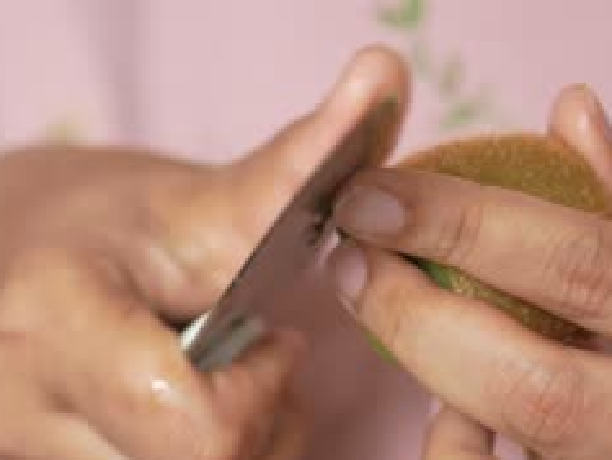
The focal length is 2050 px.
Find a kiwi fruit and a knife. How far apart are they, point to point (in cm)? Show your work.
Kiwi fruit: pixel (522, 177), depth ≈ 44.0 cm
Knife: pixel (259, 288), depth ≈ 42.4 cm
Difference in the image plane ≈ 6.1 cm
Depth difference = 44.0 - 42.4 = 1.6 cm
Total distance = √(difference in the image plane² + depth difference²) = √(6.1² + 1.6²) = 6.3 cm
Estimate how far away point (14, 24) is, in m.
0.617
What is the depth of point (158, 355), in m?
0.462
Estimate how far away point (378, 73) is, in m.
0.459
